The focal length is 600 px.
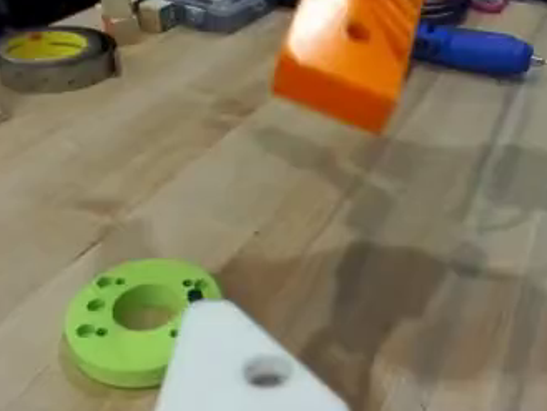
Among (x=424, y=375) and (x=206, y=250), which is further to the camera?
(x=206, y=250)

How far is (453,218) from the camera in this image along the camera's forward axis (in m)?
0.458

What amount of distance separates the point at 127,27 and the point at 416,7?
562 millimetres

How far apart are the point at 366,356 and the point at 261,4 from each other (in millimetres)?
557

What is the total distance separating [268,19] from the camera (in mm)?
796

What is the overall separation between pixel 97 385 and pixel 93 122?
298 mm

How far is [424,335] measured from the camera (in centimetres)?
36.4

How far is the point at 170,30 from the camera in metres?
0.757

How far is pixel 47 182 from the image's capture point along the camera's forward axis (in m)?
0.499

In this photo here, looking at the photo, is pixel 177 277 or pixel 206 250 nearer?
pixel 177 277

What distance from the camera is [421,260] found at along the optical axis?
41.9cm

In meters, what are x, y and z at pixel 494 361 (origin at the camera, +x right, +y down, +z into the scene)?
(0.132, 0.093, 0.346)

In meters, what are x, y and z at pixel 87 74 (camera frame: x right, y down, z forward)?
(-0.180, -0.129, 0.625)

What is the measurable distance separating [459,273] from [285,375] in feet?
1.048

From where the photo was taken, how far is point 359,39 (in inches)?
7.70

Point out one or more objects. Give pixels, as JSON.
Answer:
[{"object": "green ring disc", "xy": [138, 320]}]

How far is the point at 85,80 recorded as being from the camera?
627 millimetres

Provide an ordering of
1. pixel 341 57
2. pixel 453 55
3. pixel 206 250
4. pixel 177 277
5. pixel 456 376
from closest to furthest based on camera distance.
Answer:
pixel 341 57
pixel 456 376
pixel 177 277
pixel 206 250
pixel 453 55
